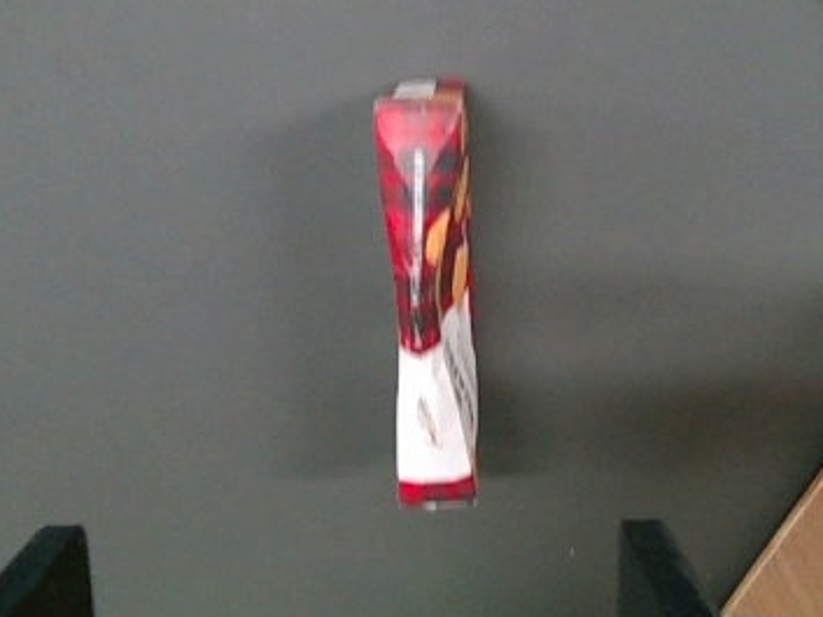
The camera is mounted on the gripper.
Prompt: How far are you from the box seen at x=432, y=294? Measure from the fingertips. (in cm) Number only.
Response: 27.2

